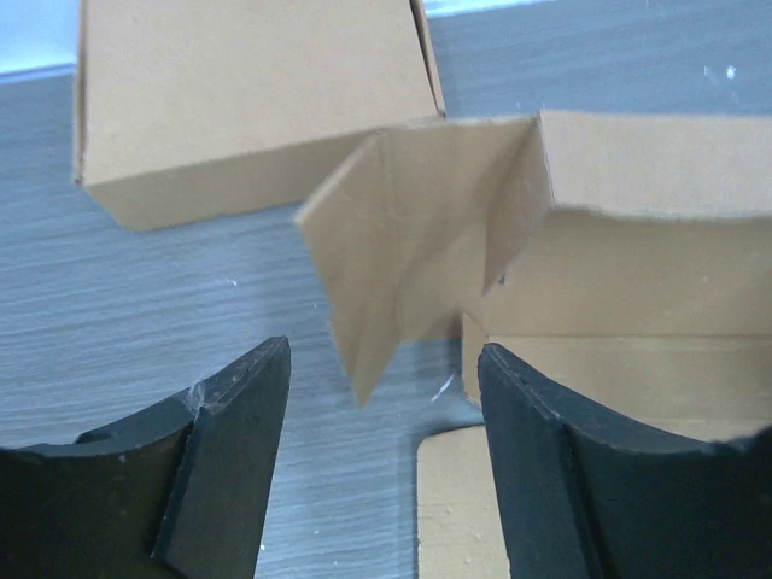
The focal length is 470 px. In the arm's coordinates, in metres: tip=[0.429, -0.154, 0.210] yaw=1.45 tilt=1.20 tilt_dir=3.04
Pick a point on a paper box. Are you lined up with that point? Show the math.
Paper box: pixel (218, 107)
Where the gripper would land if it went straight down: (395, 401)
Offset right in the picture ≈ -0.124 m
Offset up in the picture ≈ 0.199 m
Picture right, in the arm's axes = (cos(yaw), sin(yaw)) = (cos(1.45), sin(1.45)) = (0.121, 0.993)
Picture up, in the arm's axes = (-sin(yaw), cos(yaw)) = (-0.993, 0.121)
Move = offset right × picture right + offset up × picture up = -0.124 × (0.121, 0.993) + 0.199 × (-0.993, 0.121) = (-0.213, -0.099) m
New position = tip + move = (0.429, -0.154) + (-0.213, -0.099) = (0.216, -0.253) m
Length of the move = √((-0.213)² + (-0.099)²) = 0.235 m
Lined up (within 0.02 m)? 0.235 ≥ 0.02, so no
